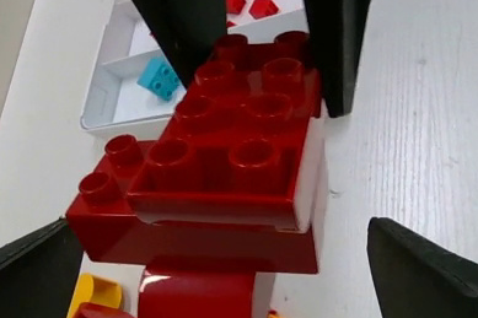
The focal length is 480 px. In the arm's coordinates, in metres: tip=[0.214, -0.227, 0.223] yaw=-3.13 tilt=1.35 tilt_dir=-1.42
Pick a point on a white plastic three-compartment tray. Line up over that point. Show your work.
White plastic three-compartment tray: pixel (104, 87)
Spot straight below the gripper: (220, 228)
Error right in the picture: about -0.280 m
Error up in the picture: about 0.259 m
Picture right, in the arm's axes = (cos(yaw), sin(yaw)) = (cos(-3.13), sin(-3.13)) = (-1.000, -0.012)
Picture up, in the arm's axes = (-sin(yaw), cos(yaw)) = (0.012, -1.000)
Move = error right * picture right + error up * picture up = -0.280 * (-1.000, -0.012) + 0.259 * (0.012, -1.000) = (0.283, -0.256) m
Target = tip + move = (0.214, -0.227) + (0.283, -0.256) = (0.497, -0.483) m
Length of the move = sqrt(0.283^2 + (-0.256)^2) = 0.382 m
Lined up to begin with (within 0.02 m)? 0.382 >= 0.02, so no
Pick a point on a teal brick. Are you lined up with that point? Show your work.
Teal brick: pixel (159, 77)
Spot straight below the gripper: (220, 228)
Error right in the picture: about -0.194 m
Error up in the picture: about 0.235 m
Picture right, in the arm's axes = (cos(yaw), sin(yaw)) = (cos(-3.13), sin(-3.13)) = (-1.000, -0.012)
Picture up, in the arm's axes = (-sin(yaw), cos(yaw)) = (0.012, -1.000)
Move = error right * picture right + error up * picture up = -0.194 * (-1.000, -0.012) + 0.235 * (0.012, -1.000) = (0.197, -0.233) m
Target = tip + move = (0.214, -0.227) + (0.197, -0.233) = (0.411, -0.460) m
Length of the move = sqrt(0.197^2 + (-0.233)^2) = 0.305 m
Lined up (within 0.02 m)? 0.305 >= 0.02, so no
